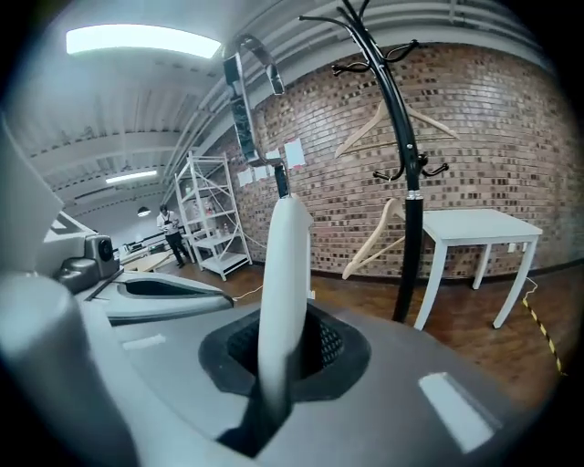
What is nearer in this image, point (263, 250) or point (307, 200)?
point (307, 200)

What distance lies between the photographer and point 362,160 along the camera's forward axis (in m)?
1.09

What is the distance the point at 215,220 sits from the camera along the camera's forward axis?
9.188 feet

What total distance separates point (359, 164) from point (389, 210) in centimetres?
99.0

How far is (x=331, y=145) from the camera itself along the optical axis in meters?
1.20

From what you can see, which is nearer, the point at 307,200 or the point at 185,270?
the point at 307,200

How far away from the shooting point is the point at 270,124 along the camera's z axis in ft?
4.80

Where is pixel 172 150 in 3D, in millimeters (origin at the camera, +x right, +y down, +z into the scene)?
(-2444, -1678, 2123)

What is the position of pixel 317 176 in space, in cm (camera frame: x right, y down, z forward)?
(27.6, -56.2, 137.1)

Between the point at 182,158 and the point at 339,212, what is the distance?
370.5 centimetres

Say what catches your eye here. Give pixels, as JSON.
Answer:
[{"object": "metal hook", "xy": [243, 101]}]

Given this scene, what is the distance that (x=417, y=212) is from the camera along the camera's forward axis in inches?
11.23

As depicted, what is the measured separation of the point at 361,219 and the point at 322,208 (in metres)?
0.42

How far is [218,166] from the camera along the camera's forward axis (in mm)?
2142

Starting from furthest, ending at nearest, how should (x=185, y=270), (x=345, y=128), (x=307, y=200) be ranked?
(x=185, y=270), (x=307, y=200), (x=345, y=128)

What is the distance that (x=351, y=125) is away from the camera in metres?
1.03

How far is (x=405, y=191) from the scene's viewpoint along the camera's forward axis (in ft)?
3.17

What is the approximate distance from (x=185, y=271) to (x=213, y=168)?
7.403 ft
